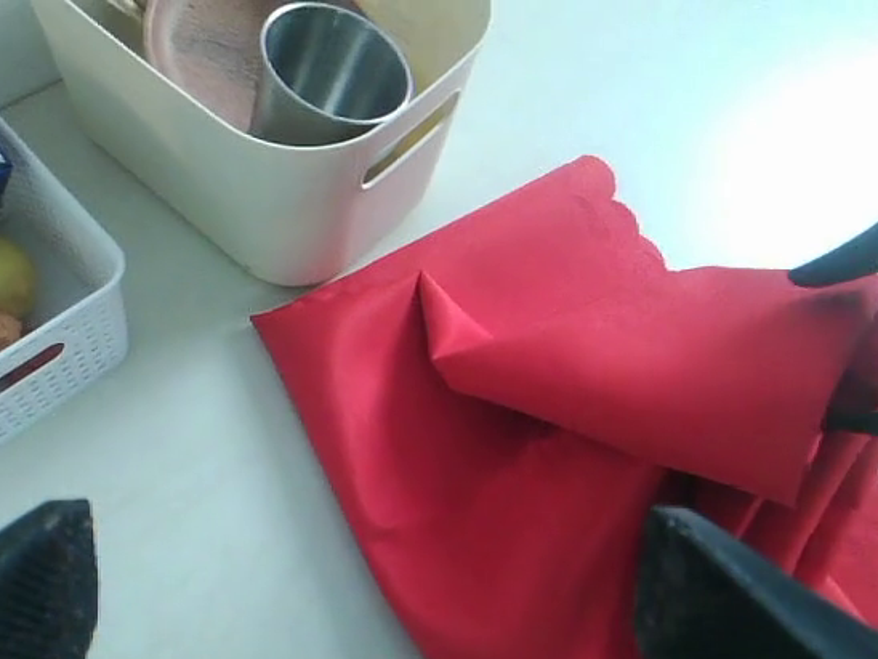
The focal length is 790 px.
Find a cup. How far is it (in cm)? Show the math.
Location: (334, 79)
Edge pixels: (261, 69), (412, 85)
Size in pixels = sqrt((412 - 261)**2 + (85 - 69)**2) = 152 px
Real size ~ 7.6 cm
Distance from the camera = focal length * real size / size in pixels = 790 * 7.6 / 152 = 39.5 cm
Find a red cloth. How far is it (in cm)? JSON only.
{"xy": [516, 384], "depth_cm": 40.9}
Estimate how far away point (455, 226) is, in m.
0.509
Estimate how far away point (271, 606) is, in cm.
40.5
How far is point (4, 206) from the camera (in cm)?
44.8
